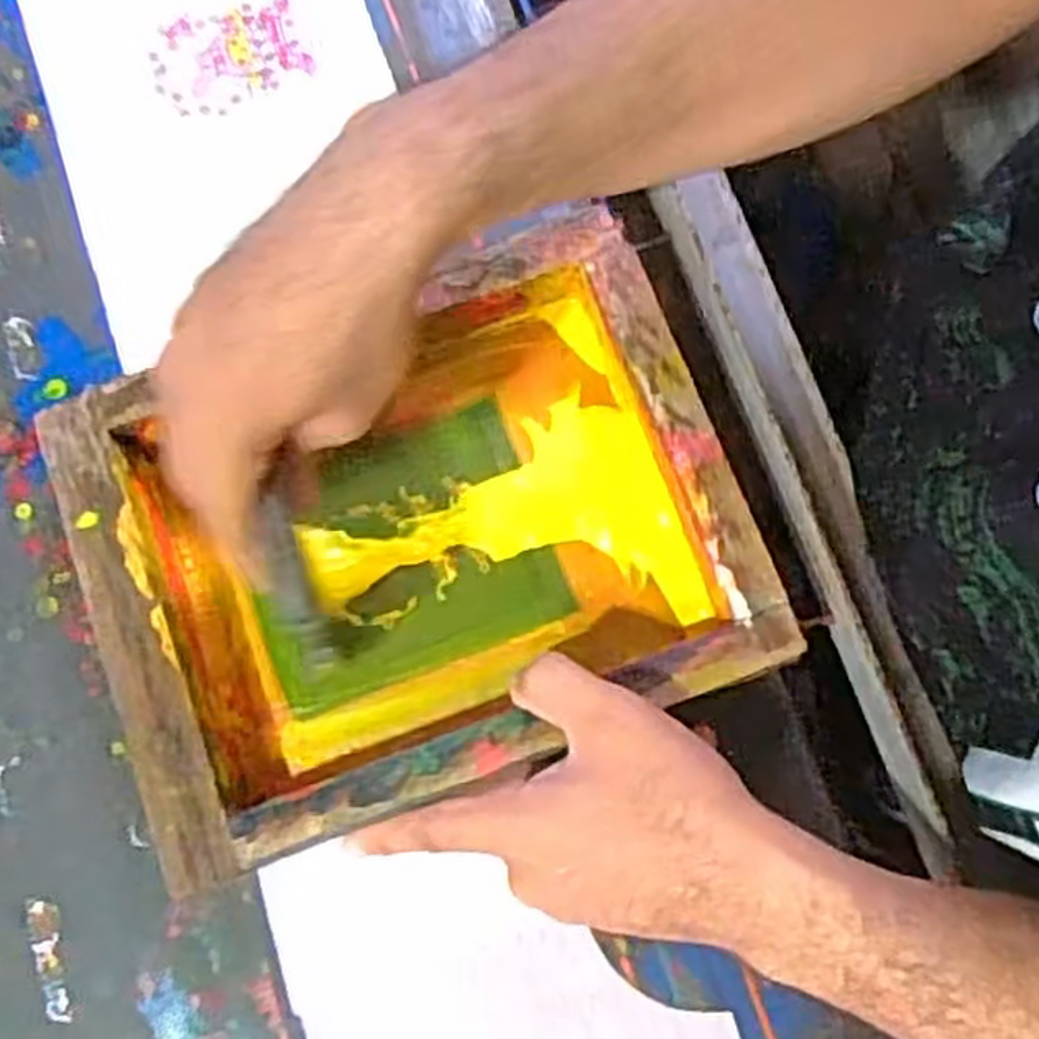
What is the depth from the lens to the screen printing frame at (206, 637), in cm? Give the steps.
Edges: (103, 676), (717, 434)
Physical size across the view ≈ 28.6 cm
Apparent size = √((717 - 103)² + (676 - 434)²) = 660 px
Focal length ≈ 1080 px
Depth = focal length · physical size / apparent size = 1080 · 28.6 / 660 = 46.8 cm
